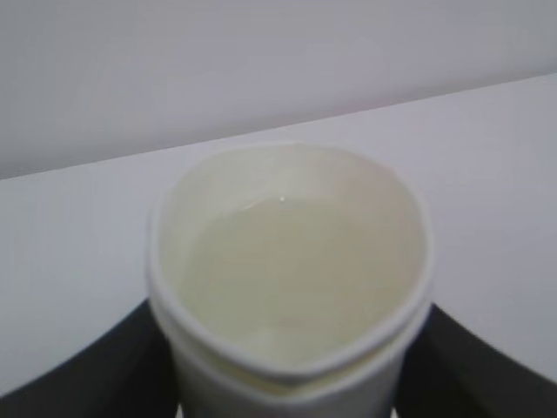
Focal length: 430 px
What's the straight distance from pixel (251, 45) over to pixel (170, 160)?
A. 11 centimetres
B. 16 centimetres

A.

distance from camera to pixel (130, 229)?
A. 22 centimetres
B. 47 centimetres

A.

How far is pixel (259, 98) from where the picture was taken?
A. 36 centimetres
B. 71 centimetres

A.

Is pixel (251, 45) more in the foreground than pixel (104, 16)?
A. No
B. Yes

A.

What's the distance from my viewpoint to pixel (170, 160)?
A. 8 centimetres
B. 15 centimetres
C. 57 centimetres
D. 29 centimetres

D.

Distance of pixel (110, 19) from the lens?
A. 11 centimetres
B. 28 centimetres
C. 45 centimetres
D. 18 centimetres

B.

How far does pixel (145, 27) lie from the point of view of this shot?
A. 29 centimetres
B. 51 centimetres
C. 17 centimetres
D. 89 centimetres

A.

